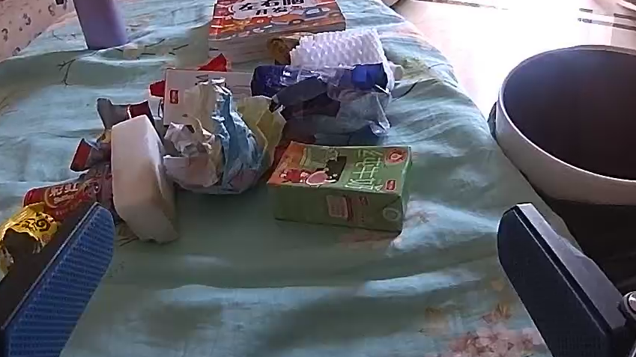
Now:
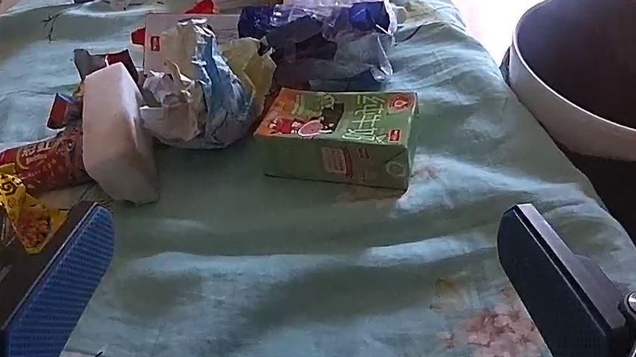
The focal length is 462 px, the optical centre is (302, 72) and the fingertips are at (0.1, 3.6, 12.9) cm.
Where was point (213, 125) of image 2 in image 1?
[230, 174]
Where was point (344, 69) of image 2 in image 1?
[346, 125]
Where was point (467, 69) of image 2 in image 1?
[457, 124]
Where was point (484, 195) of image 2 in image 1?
[468, 237]
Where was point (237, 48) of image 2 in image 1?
[251, 105]
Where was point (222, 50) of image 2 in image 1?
[237, 107]
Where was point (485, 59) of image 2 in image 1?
[474, 114]
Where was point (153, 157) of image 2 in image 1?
[173, 201]
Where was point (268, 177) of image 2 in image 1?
[278, 220]
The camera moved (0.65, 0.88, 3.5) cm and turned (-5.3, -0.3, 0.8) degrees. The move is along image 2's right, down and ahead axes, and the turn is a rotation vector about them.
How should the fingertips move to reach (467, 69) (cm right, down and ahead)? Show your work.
Same point in image 1: (457, 124)
Lens distortion: too large to triangulate
Depth ≈ 29.6 cm
Right of the camera ≈ 11.1 cm
Down from the camera ≈ -0.2 cm
Offset = (right, down, depth) − fingertips = (11.1, -0.2, 29.6) − (0.1, 3.6, 12.9) = (11.0, -3.8, 16.7) cm
If I closed now, would that point be between the fingertips? no
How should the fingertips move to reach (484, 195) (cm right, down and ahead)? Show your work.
Same point in image 1: (468, 237)
Lens distortion: too large to triangulate
Depth ≈ 20.5 cm
Right of the camera ≈ 8.8 cm
Down from the camera ≈ 5.9 cm
Offset = (right, down, depth) − fingertips = (8.8, 5.9, 20.5) − (0.1, 3.6, 12.9) = (8.7, 2.3, 7.6) cm
If I closed now, would that point be between the fingertips? no
